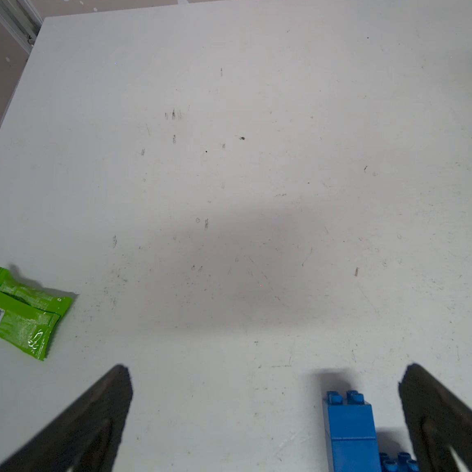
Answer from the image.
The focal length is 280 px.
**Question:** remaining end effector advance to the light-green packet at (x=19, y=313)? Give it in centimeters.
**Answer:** 12.8 centimeters

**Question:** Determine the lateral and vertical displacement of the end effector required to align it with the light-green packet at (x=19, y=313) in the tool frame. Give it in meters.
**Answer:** 0.225 meters to the left / 0.097 meters down

